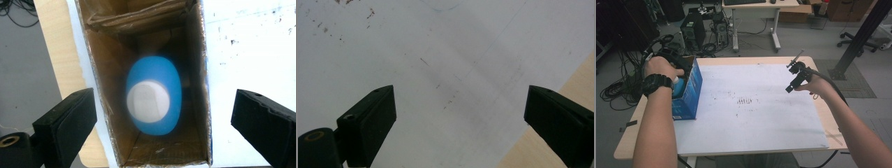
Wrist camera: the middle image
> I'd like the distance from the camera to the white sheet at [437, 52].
213 millimetres
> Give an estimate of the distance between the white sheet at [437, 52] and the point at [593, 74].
239 millimetres
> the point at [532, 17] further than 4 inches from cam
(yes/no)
Yes
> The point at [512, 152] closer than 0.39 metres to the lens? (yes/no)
Yes
